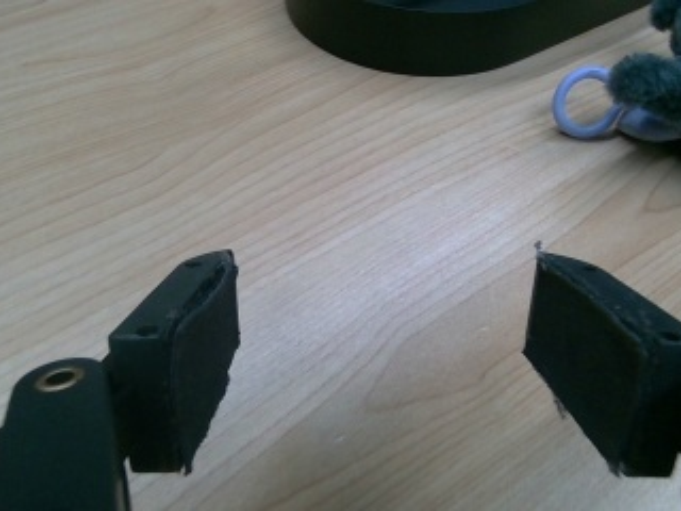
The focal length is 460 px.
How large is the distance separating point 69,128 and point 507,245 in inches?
7.25

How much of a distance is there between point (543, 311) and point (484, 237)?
2.95 inches

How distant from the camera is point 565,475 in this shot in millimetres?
119

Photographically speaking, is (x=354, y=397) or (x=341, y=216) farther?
(x=341, y=216)

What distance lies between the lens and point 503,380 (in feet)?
0.439

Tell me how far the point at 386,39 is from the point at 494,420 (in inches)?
6.49

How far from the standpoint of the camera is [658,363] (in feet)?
0.210

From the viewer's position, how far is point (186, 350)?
73 millimetres

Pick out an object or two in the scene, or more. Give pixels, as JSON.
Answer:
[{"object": "pale blue ring", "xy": [584, 101]}]

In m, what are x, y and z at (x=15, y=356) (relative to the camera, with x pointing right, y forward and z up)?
(-0.097, 0.137, -0.030)

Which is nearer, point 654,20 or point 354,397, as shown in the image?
point 354,397

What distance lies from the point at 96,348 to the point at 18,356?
0.076 ft

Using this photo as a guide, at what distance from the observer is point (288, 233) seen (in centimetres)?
16.4

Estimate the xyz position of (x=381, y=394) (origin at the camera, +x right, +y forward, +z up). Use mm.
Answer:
(12, 131, -40)

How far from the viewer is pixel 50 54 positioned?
226 millimetres

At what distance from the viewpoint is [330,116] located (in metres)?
0.200

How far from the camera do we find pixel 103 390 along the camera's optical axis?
63 mm
